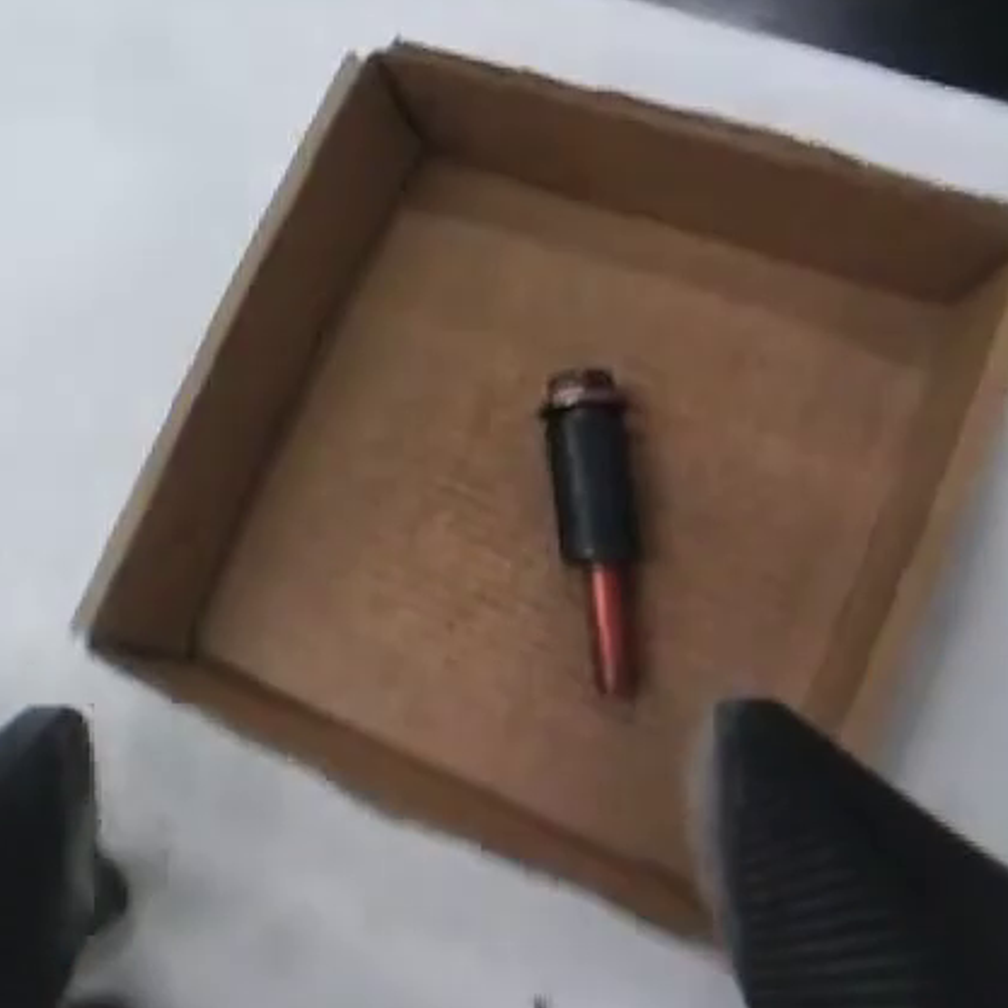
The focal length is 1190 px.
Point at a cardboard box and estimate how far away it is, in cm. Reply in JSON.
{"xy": [404, 513], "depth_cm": 28.9}
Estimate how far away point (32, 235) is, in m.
0.335
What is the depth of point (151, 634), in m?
0.278
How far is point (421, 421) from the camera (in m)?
0.293
